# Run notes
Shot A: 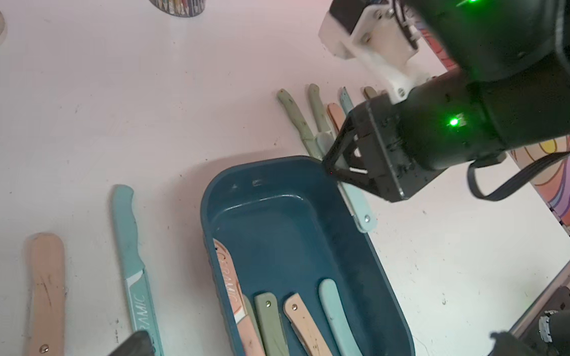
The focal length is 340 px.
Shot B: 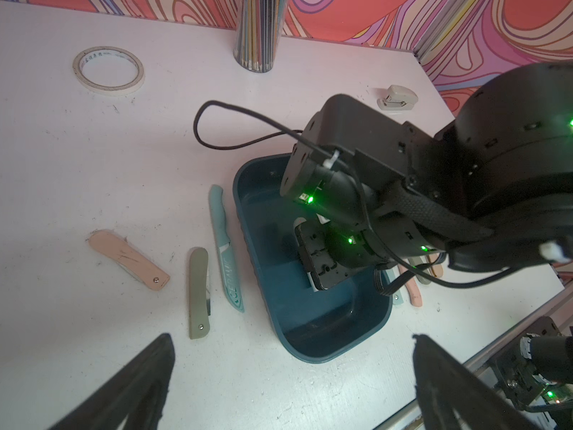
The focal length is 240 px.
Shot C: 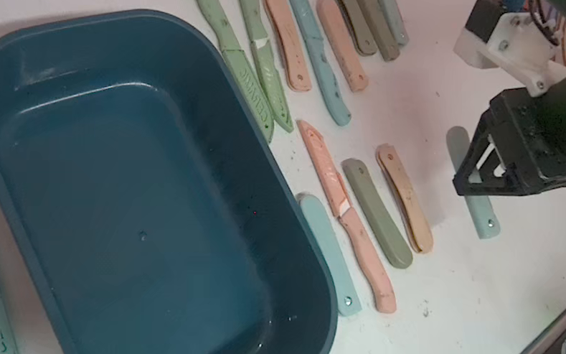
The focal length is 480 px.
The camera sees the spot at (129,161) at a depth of 0.33 metres.
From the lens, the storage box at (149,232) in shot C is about 0.32 metres away.
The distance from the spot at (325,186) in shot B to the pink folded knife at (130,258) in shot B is 0.26 metres.
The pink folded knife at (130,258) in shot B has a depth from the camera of 0.29 metres.
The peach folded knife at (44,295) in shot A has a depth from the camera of 0.30 metres.
